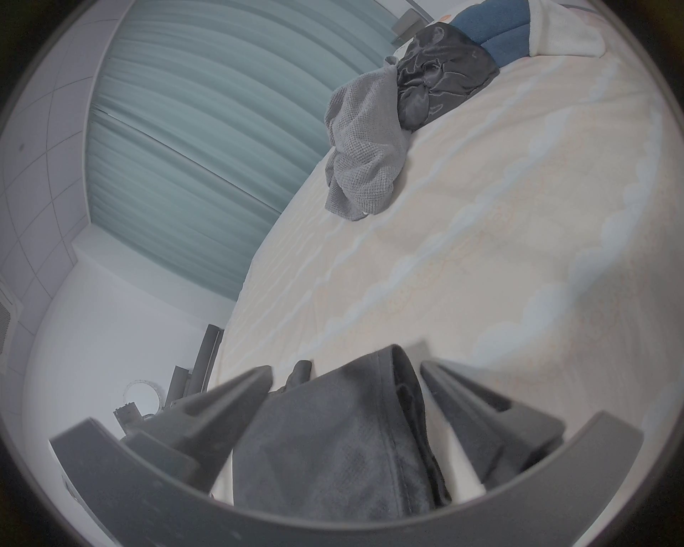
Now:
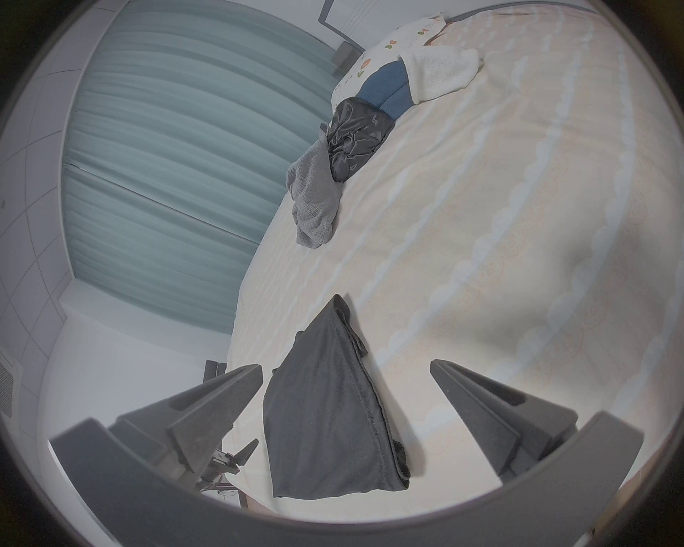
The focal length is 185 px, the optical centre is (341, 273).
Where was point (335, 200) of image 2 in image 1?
[401, 150]
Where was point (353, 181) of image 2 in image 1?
[434, 128]
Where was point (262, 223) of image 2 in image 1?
[289, 191]
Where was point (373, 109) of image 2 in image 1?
[472, 42]
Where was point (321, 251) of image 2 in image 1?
[365, 226]
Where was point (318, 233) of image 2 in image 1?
[367, 194]
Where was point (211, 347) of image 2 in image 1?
[217, 312]
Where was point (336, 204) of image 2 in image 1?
[402, 156]
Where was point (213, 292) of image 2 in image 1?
[227, 257]
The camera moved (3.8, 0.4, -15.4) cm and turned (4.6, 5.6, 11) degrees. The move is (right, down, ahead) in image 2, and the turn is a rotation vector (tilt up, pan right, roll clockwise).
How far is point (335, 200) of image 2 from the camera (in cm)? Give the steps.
Match in image 1: (401, 150)
Lens distortion: too large to triangulate
Depth by eye ~ 37.3 cm
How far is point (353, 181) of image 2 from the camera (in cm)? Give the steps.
Match in image 1: (434, 128)
Lens distortion: too large to triangulate
Depth by eye ~ 36.1 cm
